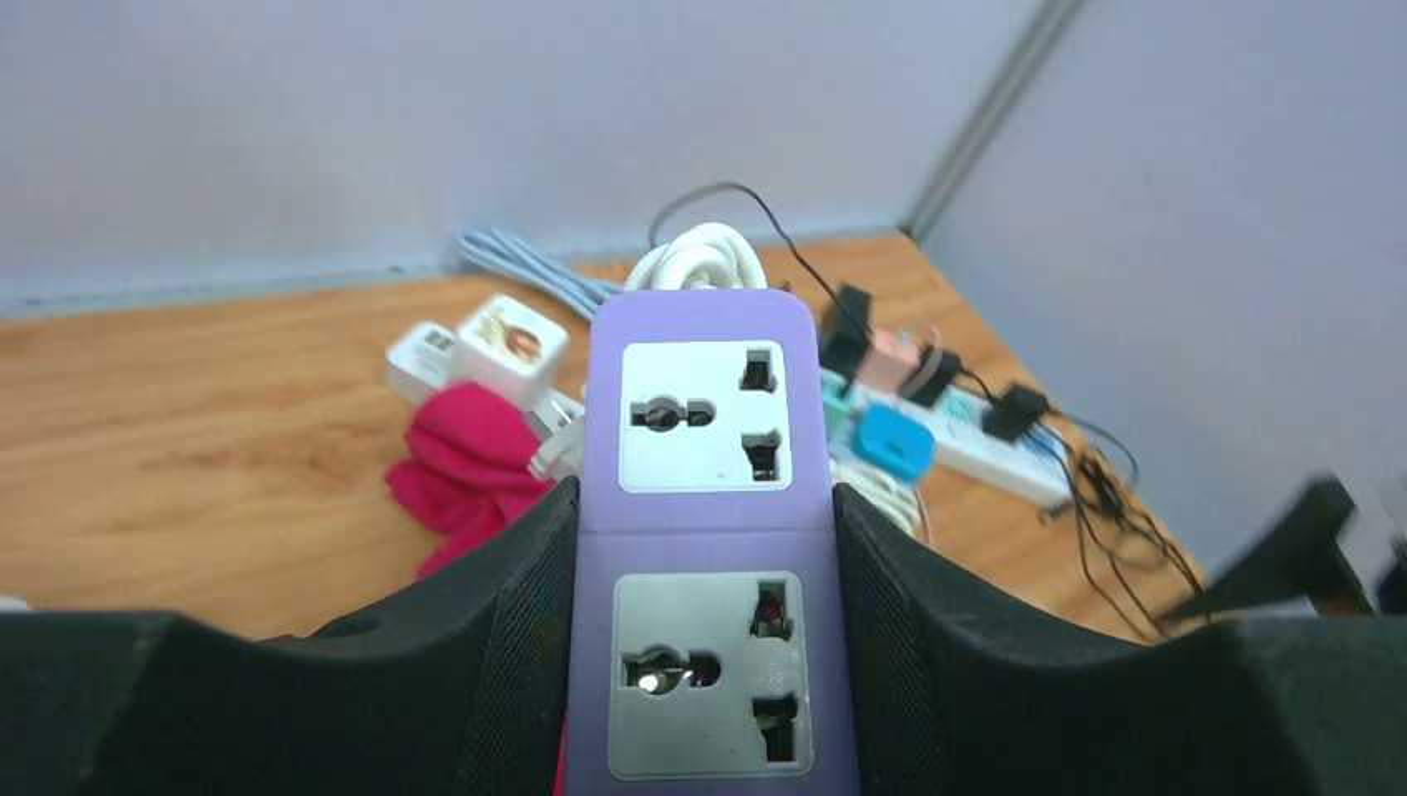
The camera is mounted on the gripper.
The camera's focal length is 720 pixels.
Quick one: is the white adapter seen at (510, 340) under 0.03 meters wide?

No.

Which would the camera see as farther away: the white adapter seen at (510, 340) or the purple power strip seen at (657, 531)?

The white adapter.

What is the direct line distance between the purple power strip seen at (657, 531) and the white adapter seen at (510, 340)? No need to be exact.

34 centimeters.

